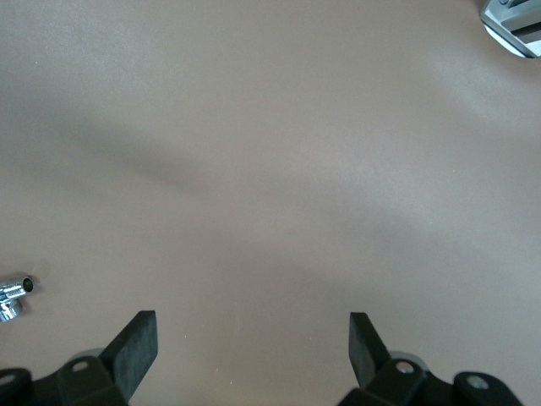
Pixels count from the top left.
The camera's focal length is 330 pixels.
point column 102, row 84 depth from viewpoint: 30 centimetres
depth reading for point column 352, row 15: 31 centimetres
point column 407, row 72 depth from viewpoint: 33 centimetres
point column 204, row 98 range from camera: 31 centimetres
viewer distance to point column 74, row 71: 29 centimetres
point column 169, row 162 z distance from camera: 32 centimetres
depth at point column 233, row 110: 32 centimetres
